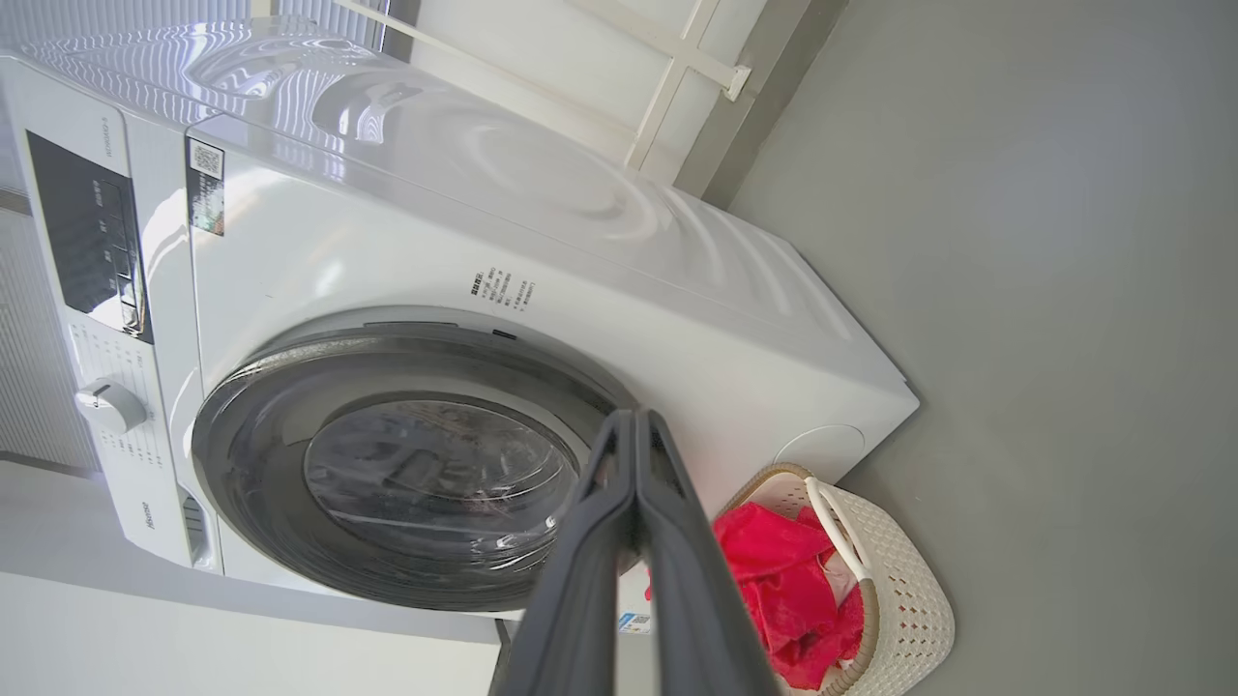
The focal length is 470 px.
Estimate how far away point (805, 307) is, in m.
0.621
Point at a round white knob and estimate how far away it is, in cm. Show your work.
Pixel: (108, 405)
Edge pixels: (96, 379), (125, 433)
Apparent span = √((125 − 96)² + (433 − 379)²) = 61 px
Actual span ≈ 5.5 cm
Depth = focal length × actual span / apparent span = 470 × 5.5 / 61 = 42.4 cm
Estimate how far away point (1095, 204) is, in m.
0.421
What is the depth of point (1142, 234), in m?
0.380
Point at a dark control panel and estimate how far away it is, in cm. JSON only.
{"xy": [93, 242], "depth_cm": 34.4}
